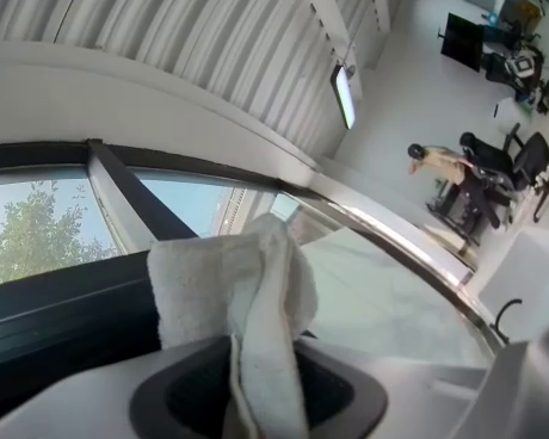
> Looking at this photo, what's the depth of the point at [332, 334]?
(A) 139 mm
(B) 301 mm
(C) 651 mm
(D) 64 mm
(B) 301 mm
> Checking: how far is the point at [287, 292] from the point at [226, 264]?
(A) 17 mm
(B) 26 mm
(C) 40 mm
(D) 11 mm
(C) 40 mm
> Checking: how far is the point at [272, 91] from my camera right now?
(A) 817 mm
(B) 1599 mm
(B) 1599 mm
> The point at [384, 333] — depth?
(A) 378 mm
(B) 181 mm
(A) 378 mm
> how far away is the point at [226, 264] from the camera in this shot
(A) 101 mm
(B) 68 mm
(A) 101 mm
